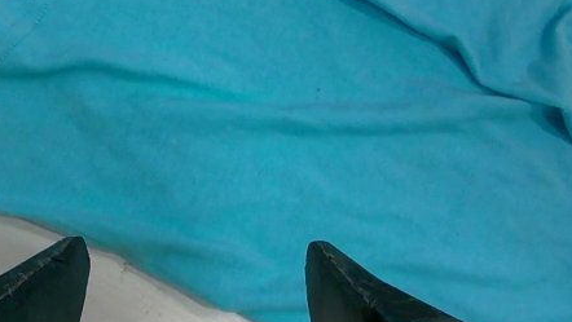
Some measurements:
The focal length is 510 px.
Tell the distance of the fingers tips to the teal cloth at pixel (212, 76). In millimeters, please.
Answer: Around 114 mm to the teal cloth.
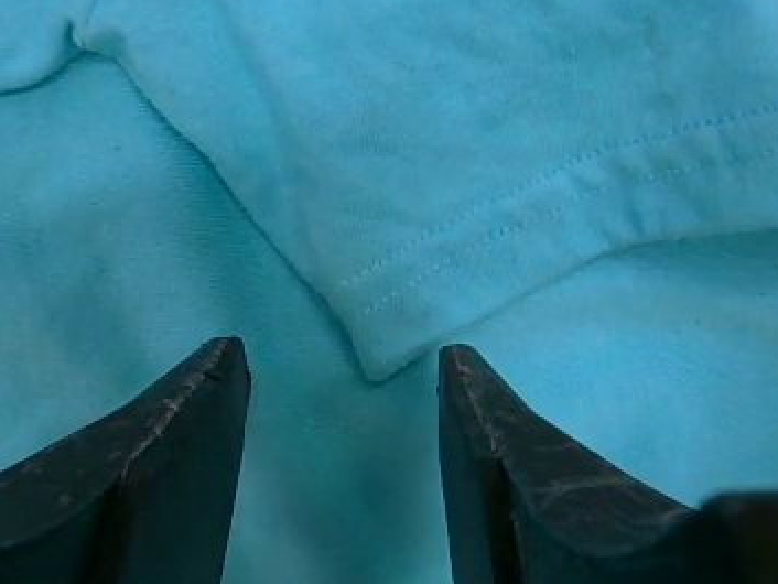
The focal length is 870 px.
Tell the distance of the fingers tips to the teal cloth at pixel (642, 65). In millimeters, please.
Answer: Around 74 mm to the teal cloth.
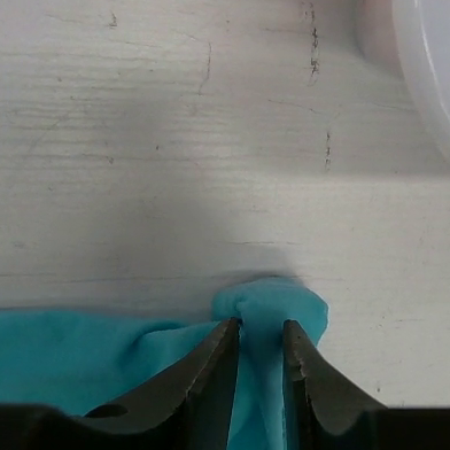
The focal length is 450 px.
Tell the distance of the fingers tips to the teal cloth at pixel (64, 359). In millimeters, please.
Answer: Around 71 mm to the teal cloth.
